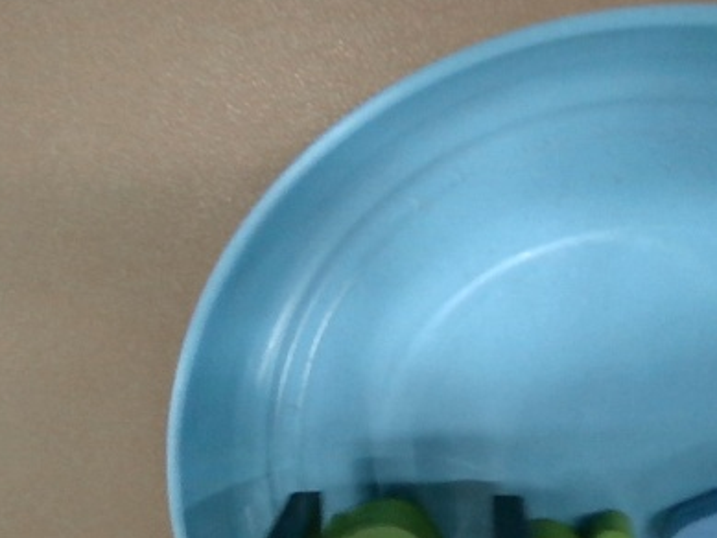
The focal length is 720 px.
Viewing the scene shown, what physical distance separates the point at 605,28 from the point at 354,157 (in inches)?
1.99

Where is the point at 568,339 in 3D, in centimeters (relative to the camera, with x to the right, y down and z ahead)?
(4.5, 1.5, 14.9)

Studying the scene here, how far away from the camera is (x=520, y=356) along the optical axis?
153mm

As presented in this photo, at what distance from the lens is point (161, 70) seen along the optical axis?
0.169 meters

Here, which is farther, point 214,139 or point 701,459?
point 214,139

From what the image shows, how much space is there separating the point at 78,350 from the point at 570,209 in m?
0.129

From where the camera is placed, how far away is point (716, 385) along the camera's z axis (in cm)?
14.2

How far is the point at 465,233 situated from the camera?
15.0cm

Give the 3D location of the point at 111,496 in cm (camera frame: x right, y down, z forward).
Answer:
(-6.6, 6.1, 19.9)

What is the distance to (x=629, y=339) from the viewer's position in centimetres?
14.6

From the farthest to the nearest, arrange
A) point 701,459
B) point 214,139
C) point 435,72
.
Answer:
point 214,139 → point 701,459 → point 435,72

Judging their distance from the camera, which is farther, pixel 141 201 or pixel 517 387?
pixel 141 201

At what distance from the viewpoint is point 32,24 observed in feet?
0.576

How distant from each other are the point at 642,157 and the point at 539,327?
0.041 metres

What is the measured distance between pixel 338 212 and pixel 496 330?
43 millimetres

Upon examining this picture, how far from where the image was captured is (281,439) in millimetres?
168

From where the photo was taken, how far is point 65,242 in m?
0.186

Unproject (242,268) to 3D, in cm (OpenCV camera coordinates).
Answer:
(-2.2, 0.0, 14.4)

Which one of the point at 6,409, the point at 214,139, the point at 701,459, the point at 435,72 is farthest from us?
the point at 6,409

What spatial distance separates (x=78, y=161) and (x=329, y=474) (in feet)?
0.313

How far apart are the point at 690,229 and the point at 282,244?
0.082 metres

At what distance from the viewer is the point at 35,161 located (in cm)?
18.3
